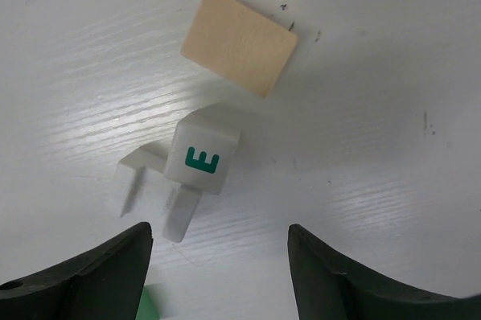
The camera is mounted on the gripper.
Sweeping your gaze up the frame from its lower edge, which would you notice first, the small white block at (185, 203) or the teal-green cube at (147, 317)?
the teal-green cube
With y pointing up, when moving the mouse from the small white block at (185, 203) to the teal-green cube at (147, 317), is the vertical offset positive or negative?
negative
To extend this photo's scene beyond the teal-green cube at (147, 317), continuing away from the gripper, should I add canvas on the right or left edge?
left
